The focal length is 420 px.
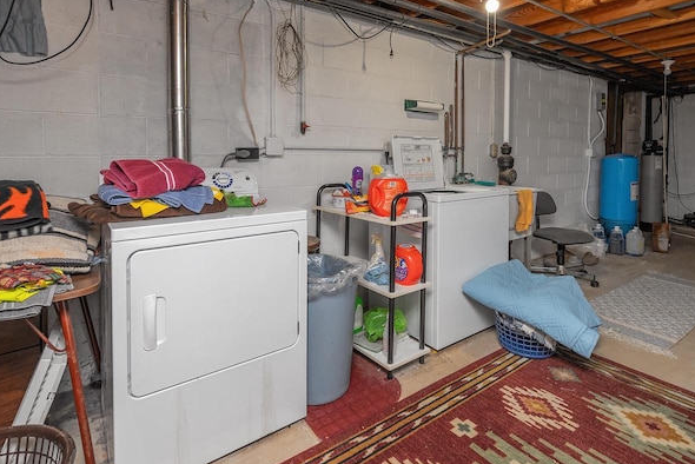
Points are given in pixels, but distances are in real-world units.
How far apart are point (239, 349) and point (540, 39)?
362cm

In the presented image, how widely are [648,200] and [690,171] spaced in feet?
4.67

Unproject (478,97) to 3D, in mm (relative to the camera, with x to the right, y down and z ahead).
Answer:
(1176, -1210, 3730)

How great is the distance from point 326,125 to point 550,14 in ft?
6.44

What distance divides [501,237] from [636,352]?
989 millimetres

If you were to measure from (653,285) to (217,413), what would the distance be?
148 inches

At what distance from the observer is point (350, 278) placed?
75.8 inches

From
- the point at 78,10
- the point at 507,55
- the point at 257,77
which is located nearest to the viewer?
the point at 78,10

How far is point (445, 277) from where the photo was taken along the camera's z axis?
7.80ft

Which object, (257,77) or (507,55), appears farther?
(507,55)

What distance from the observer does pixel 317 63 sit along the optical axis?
2709 millimetres

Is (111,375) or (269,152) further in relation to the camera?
(269,152)

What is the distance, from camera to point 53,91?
6.27 feet

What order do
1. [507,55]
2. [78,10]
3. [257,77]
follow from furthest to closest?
[507,55] → [257,77] → [78,10]

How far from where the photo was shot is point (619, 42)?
4010 millimetres

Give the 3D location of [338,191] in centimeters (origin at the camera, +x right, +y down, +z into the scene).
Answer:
(-6, -26, 267)

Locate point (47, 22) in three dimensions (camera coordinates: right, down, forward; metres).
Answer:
(-1.37, -0.95, 1.87)

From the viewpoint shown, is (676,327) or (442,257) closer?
(442,257)

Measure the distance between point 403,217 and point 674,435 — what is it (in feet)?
4.76

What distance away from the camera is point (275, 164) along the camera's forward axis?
103 inches

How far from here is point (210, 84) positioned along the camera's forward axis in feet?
7.66

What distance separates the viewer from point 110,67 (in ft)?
6.69

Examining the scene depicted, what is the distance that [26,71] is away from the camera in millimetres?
1847
